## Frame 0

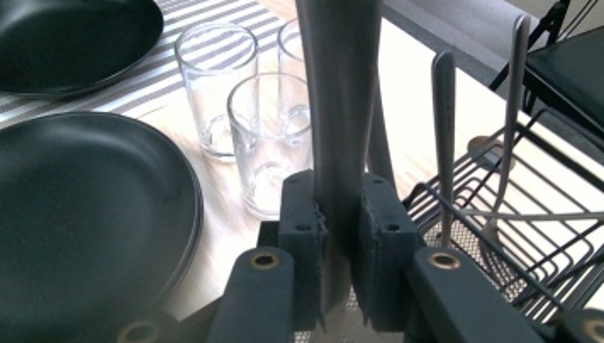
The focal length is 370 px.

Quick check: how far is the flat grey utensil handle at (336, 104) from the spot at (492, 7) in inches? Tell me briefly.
Close to 81.7 in.
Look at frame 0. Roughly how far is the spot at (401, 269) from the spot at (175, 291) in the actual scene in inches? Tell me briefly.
Roughly 9.4 in.
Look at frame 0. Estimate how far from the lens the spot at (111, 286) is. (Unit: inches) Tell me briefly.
9.9 in or so.
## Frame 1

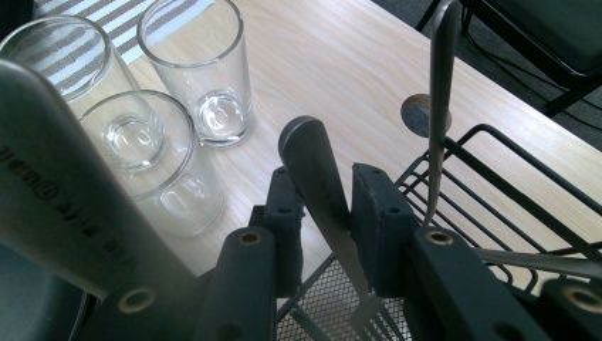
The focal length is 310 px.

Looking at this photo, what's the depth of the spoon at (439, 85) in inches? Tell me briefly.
Its depth is about 4.1 in.
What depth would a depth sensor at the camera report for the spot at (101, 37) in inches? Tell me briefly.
7.0 in or so.
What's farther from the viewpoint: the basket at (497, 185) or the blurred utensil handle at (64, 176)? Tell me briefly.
My answer is the basket.
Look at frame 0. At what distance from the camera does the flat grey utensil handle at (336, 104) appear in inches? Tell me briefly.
About 2.9 in.
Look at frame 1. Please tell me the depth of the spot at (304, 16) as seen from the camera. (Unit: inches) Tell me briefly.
The spot at (304, 16) sits about 13.3 in away.
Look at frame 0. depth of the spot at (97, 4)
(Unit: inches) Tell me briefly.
Depth: 18.1 in.
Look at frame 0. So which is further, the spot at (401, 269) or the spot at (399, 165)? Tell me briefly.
The spot at (399, 165) lies farther out.
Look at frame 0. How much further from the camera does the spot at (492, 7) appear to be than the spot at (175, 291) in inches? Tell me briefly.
It's 59.0 in farther away.
